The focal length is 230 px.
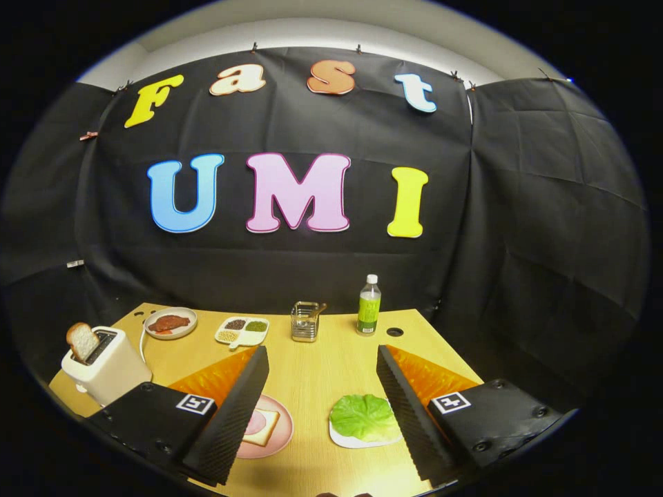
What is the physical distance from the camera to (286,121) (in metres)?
0.696

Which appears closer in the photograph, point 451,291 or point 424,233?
point 424,233

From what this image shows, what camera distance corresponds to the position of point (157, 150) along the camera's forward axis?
2.019 feet

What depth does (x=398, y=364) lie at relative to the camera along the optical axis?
108 millimetres

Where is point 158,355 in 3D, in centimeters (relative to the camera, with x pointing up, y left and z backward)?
(-33.5, 48.3, -42.2)

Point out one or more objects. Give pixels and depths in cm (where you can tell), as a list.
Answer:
- divided dish (242, 332): 60.2 cm
- wire holder (305, 322)
- white tray (343, 440)
- bench (321, 372): 47.0 cm
- meat plate (169, 323): 57.7 cm
- bread slice (262, 426)

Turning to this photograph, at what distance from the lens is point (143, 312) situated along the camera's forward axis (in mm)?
639

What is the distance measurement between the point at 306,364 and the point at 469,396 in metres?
0.531

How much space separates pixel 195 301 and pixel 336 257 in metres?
0.608

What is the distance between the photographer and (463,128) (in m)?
0.823

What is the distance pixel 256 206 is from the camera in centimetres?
74.0

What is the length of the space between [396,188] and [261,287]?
2.195ft

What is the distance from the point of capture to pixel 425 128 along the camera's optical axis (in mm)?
795

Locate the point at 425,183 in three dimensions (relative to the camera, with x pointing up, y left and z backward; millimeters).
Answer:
(308, -389, -845)

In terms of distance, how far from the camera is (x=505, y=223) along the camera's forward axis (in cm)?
74.2

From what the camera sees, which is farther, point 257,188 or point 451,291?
point 451,291

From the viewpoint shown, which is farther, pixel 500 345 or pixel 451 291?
pixel 451 291

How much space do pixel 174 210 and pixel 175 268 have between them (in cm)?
26.1
